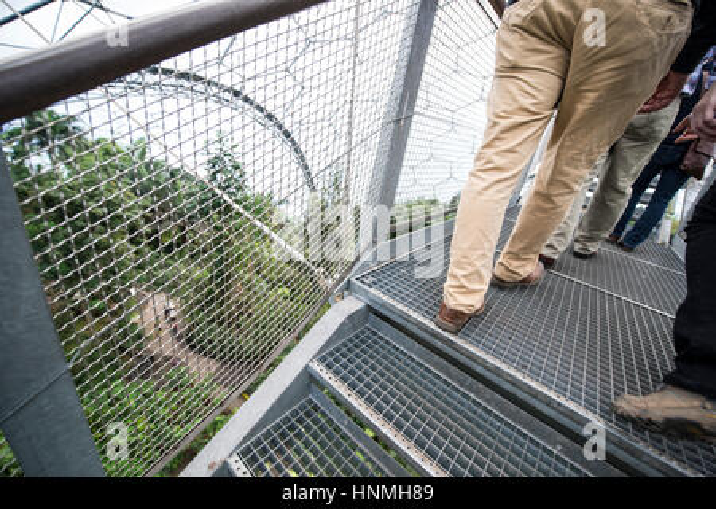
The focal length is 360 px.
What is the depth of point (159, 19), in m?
0.647
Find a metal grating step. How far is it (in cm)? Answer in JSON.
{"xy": [431, 412], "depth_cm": 100.3}
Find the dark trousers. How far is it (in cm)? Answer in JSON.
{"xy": [659, 196], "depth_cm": 199.3}
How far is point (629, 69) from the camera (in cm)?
94.5
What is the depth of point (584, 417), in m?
0.895
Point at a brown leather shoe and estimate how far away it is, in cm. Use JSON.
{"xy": [524, 280], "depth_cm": 140.7}
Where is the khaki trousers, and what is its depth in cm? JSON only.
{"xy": [611, 183], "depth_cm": 168.7}
